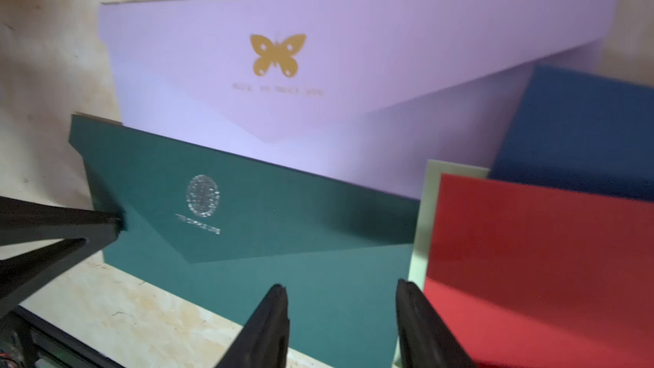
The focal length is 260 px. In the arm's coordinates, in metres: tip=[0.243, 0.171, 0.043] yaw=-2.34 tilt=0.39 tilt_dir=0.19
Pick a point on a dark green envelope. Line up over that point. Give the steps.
Dark green envelope: pixel (316, 234)
Spot straight below the gripper: (366, 244)
Gap right in the picture ≈ -0.026 m
Gap up in the picture ≈ 0.001 m
Picture right, in the arm's axes = (cos(yaw), sin(yaw)) = (cos(-2.34), sin(-2.34)) = (-0.696, -0.718)
Picture up, in the arm's axes = (-sin(yaw), cos(yaw)) = (0.718, -0.696)
Move = gap right * picture right + gap up * picture up = -0.026 * (-0.696, -0.718) + 0.001 * (0.718, -0.696) = (0.019, 0.018) m
Target = tip + move = (0.243, 0.171) + (0.019, 0.018) = (0.262, 0.189) m
Length of the move = sqrt(0.019^2 + 0.018^2) = 0.026 m
Lined up to begin with (within 0.02 m)? 0.026 >= 0.02, so no
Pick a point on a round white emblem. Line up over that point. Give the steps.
Round white emblem: pixel (202, 192)
Spot straight below the gripper: (366, 244)
Gap right in the picture ≈ -0.097 m
Gap up in the picture ≈ 0.013 m
Picture right, in the arm's axes = (cos(yaw), sin(yaw)) = (cos(-2.34), sin(-2.34)) = (-0.696, -0.718)
Picture up, in the arm's axes = (-sin(yaw), cos(yaw)) = (0.718, -0.696)
Move = gap right * picture right + gap up * picture up = -0.097 * (-0.696, -0.718) + 0.013 * (0.718, -0.696) = (0.077, 0.061) m
Target = tip + move = (0.243, 0.171) + (0.077, 0.061) = (0.320, 0.232) m
Length of the move = sqrt(0.077^2 + 0.061^2) = 0.098 m
Lined up to begin with (within 0.02 m)? 0.098 >= 0.02, so no
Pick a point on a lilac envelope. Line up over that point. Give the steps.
Lilac envelope: pixel (394, 87)
Spot straight below the gripper: (366, 244)
Gap right in the picture ≈ 0.010 m
Gap up in the picture ≈ 0.070 m
Picture right, in the arm's axes = (cos(yaw), sin(yaw)) = (cos(-2.34), sin(-2.34)) = (-0.696, -0.718)
Picture up, in the arm's axes = (-sin(yaw), cos(yaw)) = (0.718, -0.696)
Move = gap right * picture right + gap up * picture up = 0.010 * (-0.696, -0.718) + 0.070 * (0.718, -0.696) = (0.043, -0.056) m
Target = tip + move = (0.243, 0.171) + (0.043, -0.056) = (0.286, 0.115) m
Length of the move = sqrt(0.043^2 + (-0.056)^2) = 0.071 m
Lined up to begin with (within 0.02 m)? 0.071 >= 0.02, so no
